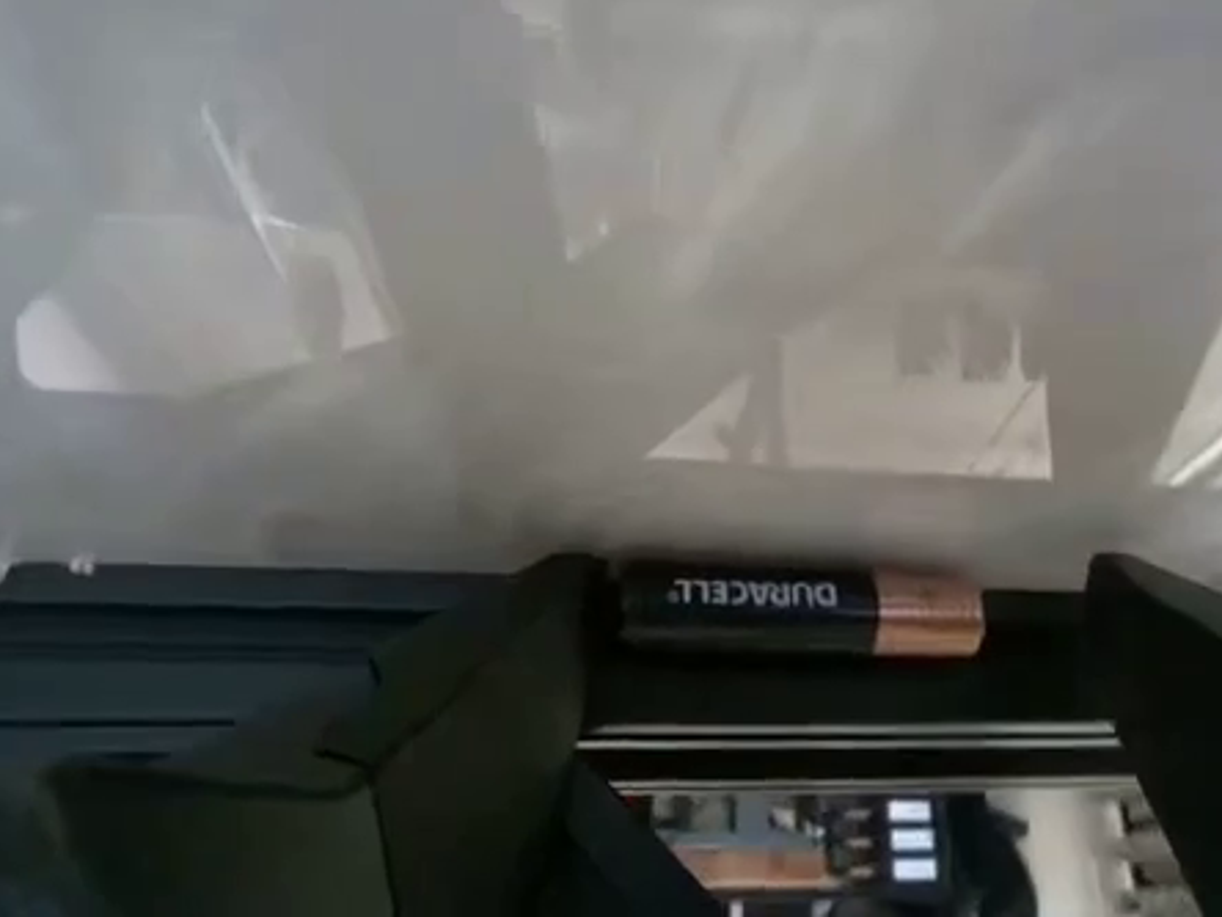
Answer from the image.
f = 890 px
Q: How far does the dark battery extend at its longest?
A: 4.3 cm
